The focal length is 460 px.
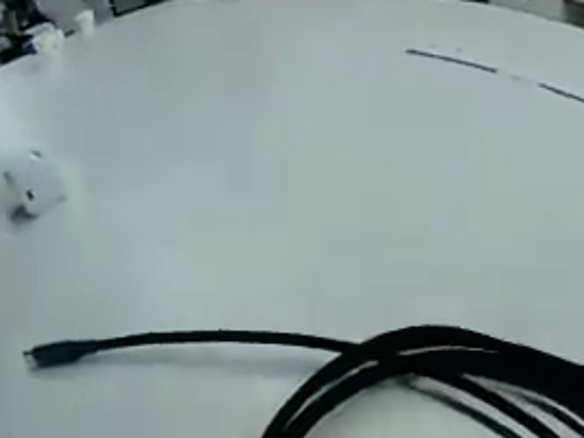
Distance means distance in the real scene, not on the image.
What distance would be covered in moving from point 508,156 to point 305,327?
8.17 inches

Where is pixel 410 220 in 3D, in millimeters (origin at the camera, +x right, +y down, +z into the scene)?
(62, -1, 241)

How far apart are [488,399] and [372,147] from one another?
0.688 feet

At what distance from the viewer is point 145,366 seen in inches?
6.90

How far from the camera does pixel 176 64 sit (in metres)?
0.65

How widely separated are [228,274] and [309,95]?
25.7cm

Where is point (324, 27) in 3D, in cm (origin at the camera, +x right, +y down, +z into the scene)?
(6.1, -33.3, 74.6)

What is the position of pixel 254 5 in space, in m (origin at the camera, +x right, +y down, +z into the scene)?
(-0.083, -0.597, 1.179)

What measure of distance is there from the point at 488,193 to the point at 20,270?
28.7 cm

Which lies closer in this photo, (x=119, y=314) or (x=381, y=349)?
(x=381, y=349)

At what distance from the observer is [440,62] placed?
1.660 feet

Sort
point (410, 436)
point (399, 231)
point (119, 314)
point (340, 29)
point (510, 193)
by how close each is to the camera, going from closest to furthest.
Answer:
point (410, 436) → point (119, 314) → point (399, 231) → point (510, 193) → point (340, 29)

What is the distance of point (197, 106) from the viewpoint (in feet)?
1.46

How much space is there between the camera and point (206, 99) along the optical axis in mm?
462

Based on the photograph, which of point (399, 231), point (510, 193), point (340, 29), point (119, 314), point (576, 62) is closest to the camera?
point (119, 314)

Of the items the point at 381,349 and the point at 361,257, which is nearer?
the point at 381,349

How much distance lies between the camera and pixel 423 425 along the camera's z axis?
13.9cm

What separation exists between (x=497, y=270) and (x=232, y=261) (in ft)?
0.42

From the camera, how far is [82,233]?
0.901 ft

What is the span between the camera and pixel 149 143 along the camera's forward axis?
38.2 centimetres

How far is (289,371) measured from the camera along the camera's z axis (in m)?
0.17

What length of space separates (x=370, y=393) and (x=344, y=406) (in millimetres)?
11
